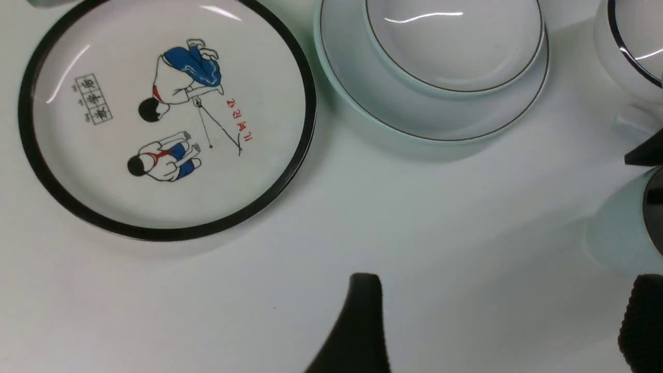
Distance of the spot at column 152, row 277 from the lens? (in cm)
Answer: 30.1
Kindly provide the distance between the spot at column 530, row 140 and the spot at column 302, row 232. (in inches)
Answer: 7.5
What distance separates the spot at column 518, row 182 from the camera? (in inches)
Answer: 13.8
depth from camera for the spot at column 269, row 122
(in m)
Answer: 0.328
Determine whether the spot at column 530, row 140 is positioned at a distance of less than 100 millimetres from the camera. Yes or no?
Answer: no
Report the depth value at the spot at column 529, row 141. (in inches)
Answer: 14.2
